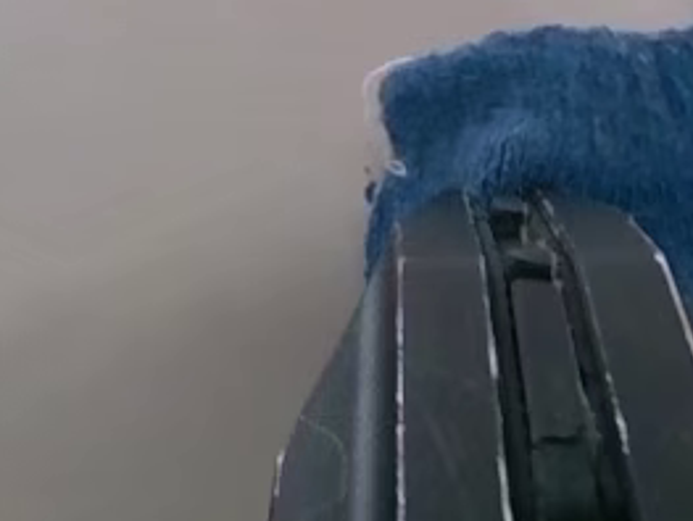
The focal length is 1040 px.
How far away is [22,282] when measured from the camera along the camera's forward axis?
0.117 meters

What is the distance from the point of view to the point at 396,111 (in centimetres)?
10.9

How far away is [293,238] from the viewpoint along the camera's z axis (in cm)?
12.4

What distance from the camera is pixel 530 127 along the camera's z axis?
99 mm

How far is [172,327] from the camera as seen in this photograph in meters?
0.116

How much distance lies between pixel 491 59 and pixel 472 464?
0.172 feet

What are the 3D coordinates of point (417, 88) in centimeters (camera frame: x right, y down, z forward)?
(0.7, -1.8, 10.8)

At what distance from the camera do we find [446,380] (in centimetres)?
6.5

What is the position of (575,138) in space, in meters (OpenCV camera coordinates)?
(0.022, -0.012, 0.100)

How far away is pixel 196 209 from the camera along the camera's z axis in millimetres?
125

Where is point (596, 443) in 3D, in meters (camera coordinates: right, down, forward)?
(0.015, 0.011, 0.064)

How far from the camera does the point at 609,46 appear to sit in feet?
0.345

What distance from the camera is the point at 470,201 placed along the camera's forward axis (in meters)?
0.093
